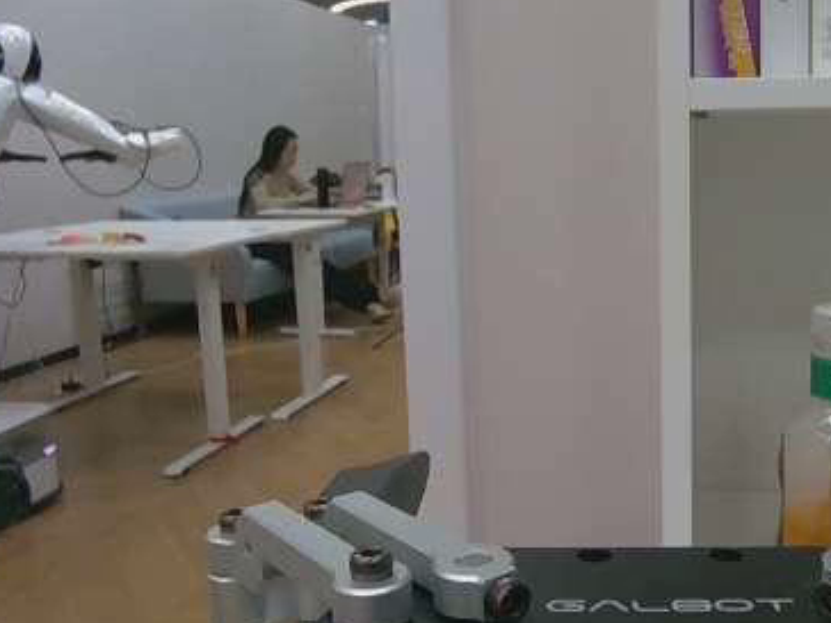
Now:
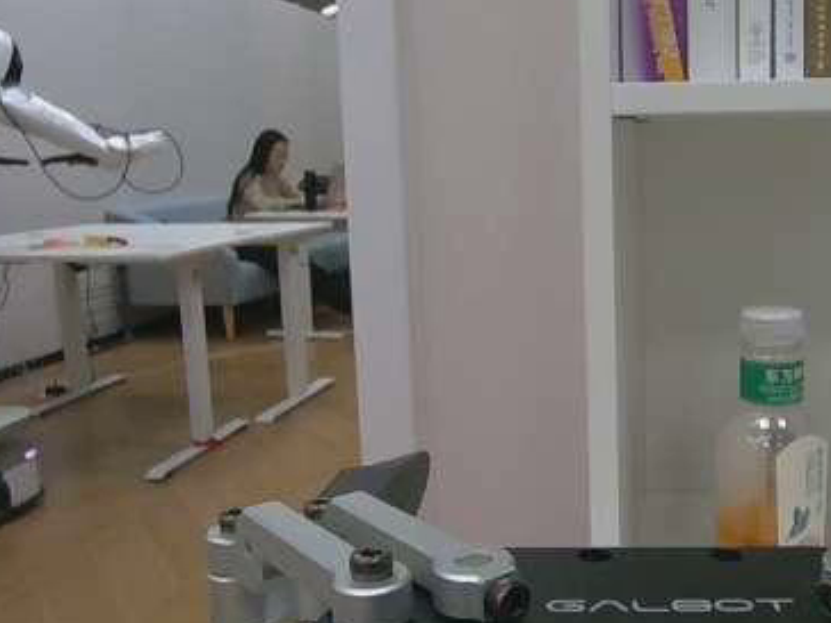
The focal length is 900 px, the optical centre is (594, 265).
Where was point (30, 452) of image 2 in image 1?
[49, 448]
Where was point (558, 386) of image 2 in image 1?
[608, 384]
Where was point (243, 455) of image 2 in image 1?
[259, 452]
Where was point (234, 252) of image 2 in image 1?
[247, 249]
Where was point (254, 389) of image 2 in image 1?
[269, 386]
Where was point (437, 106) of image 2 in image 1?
[489, 102]
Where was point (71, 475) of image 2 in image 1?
[89, 472]
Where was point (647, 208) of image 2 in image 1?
[701, 206]
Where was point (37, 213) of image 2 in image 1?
[52, 210]
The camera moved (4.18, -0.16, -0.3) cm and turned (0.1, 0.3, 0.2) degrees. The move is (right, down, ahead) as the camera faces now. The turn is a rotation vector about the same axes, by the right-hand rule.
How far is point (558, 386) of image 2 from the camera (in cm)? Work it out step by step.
Same point in image 1: (608, 384)
Lens distortion: small
With the camera's turn undone = (608, 384) rotated by (-0.1, -0.3, -0.2) degrees = (604, 386)
Shift in x = 604 - 558 = 46 px
Pixels from centre = 604 - 594 = 10 px
Depth = (focal length * move right - pixels from centre * move ahead) / shift = (900 * 4.18 - 10 * (-0.3)) / 46 = (3762 - (-3)) / 46 = 3765 / 46 = 81.8 cm
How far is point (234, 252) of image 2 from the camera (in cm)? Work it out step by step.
Same point in image 1: (247, 249)
Lens distortion: small
With the camera's turn undone = (247, 249) rotated by (-0.1, -0.3, -0.2) degrees = (242, 252)
Shift in x = 242 - 234 = 8 px, too small to triangulate
Depth by eye ~ 499.7 cm
